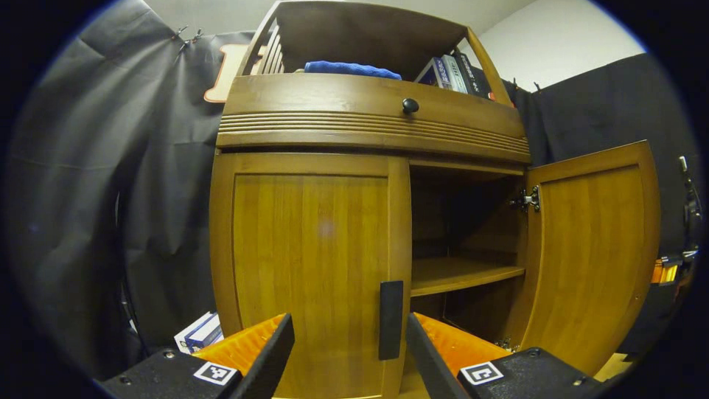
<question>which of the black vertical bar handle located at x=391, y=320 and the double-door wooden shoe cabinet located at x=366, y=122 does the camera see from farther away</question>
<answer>double-door wooden shoe cabinet</answer>
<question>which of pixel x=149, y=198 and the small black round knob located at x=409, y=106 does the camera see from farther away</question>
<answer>pixel x=149, y=198</answer>
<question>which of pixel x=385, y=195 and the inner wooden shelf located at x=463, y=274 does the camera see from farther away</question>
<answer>inner wooden shelf located at x=463, y=274</answer>
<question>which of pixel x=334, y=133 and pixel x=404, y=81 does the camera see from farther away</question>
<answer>pixel x=404, y=81</answer>
